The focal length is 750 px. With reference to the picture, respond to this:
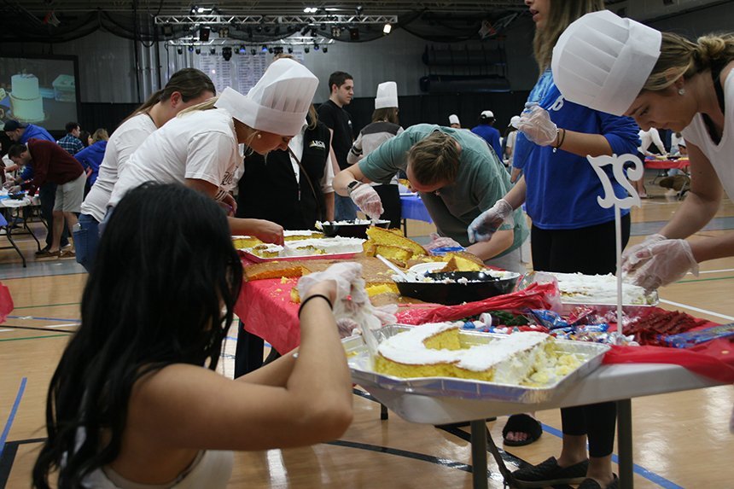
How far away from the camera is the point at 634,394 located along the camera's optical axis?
1208 millimetres

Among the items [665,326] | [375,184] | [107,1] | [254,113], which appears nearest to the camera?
[665,326]

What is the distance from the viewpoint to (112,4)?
15.5 metres

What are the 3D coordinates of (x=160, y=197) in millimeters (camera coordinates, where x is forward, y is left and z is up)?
(1146, 316, 72)

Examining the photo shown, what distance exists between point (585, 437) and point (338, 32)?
15.8 m

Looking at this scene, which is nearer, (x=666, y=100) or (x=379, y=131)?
(x=666, y=100)

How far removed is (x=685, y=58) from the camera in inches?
60.0

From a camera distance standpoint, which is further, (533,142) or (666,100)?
(533,142)

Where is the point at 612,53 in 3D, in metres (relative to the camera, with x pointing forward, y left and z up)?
(1.58, -0.51, 0.40)

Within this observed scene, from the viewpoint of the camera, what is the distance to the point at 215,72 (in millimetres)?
17312

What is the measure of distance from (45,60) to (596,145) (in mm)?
15576

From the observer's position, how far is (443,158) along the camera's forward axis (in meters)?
2.59

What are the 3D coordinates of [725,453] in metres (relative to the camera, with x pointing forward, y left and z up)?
(2.59, -1.23, -0.72)

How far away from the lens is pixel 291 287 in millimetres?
2037

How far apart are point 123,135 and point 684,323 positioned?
2476 millimetres

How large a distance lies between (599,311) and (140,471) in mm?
941

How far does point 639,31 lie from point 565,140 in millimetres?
531

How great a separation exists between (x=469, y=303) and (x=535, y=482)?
91 centimetres

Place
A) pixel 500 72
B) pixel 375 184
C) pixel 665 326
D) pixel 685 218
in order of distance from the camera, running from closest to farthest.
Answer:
pixel 665 326 < pixel 685 218 < pixel 375 184 < pixel 500 72

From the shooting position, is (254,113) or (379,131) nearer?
(254,113)

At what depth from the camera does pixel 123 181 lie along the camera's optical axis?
8.64ft

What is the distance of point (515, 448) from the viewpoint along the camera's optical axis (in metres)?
2.74

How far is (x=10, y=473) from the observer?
2717mm
